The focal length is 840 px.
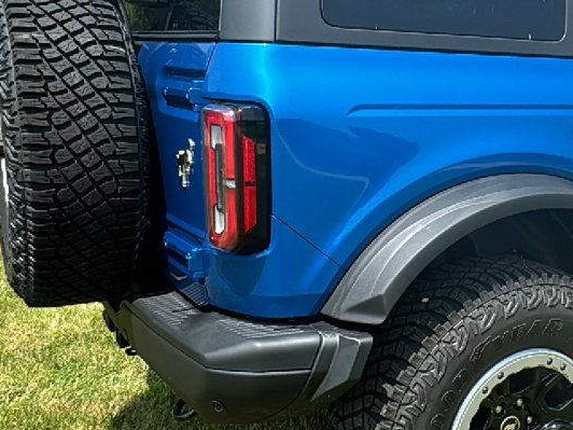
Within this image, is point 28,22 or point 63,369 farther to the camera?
point 63,369

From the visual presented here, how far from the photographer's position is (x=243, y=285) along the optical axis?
2.21 metres

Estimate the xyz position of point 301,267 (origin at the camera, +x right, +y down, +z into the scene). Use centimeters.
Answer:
(5, 13, 216)

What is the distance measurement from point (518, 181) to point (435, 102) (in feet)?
1.09

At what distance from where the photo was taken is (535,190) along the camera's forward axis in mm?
2259

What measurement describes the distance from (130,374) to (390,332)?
198cm

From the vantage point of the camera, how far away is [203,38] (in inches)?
92.2

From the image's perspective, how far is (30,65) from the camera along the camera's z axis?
2427 mm

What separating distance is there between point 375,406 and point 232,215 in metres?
0.63

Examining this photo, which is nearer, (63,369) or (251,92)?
(251,92)

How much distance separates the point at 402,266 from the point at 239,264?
0.41 meters

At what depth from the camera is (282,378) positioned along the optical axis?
2.12 m

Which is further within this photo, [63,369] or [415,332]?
[63,369]

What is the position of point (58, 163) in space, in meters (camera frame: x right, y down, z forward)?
(-0.58, -0.14, 2.41)

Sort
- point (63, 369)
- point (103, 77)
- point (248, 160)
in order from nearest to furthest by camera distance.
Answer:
point (248, 160) → point (103, 77) → point (63, 369)

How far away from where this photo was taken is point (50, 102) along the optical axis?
2408 mm

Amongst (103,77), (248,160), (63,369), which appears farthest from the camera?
(63,369)

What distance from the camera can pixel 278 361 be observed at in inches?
83.2

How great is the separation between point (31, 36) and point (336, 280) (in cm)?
106

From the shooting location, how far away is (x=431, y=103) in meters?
2.20

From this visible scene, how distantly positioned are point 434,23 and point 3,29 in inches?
47.3

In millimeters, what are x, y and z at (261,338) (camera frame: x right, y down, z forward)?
(-51, 309, 2142)

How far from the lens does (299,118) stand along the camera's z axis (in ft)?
6.78
